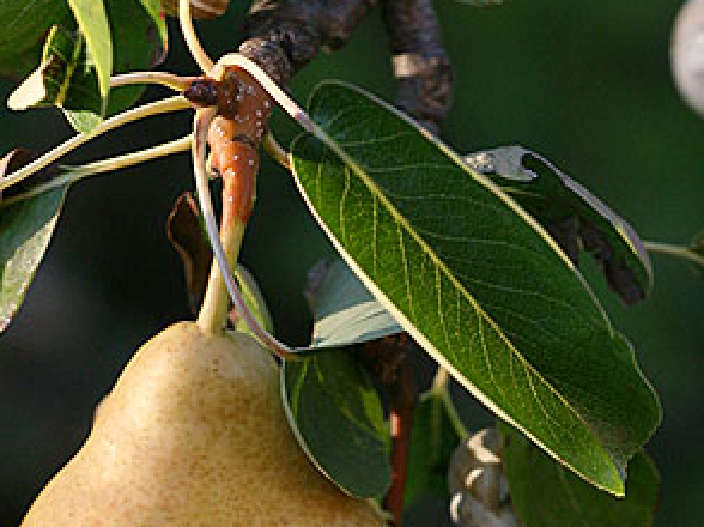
How long is the elongated green leaf @ 475,283, as best you can tell?
Options: 3.2 in | 1.1 in | 1.9 in | 5.6 in
3.2 in
Tell me the distance between the camera and the elongated green leaf @ 475,283.
Options: 27.6 in | 17.2 in | 70.9 in | 44.3 in
17.2 in
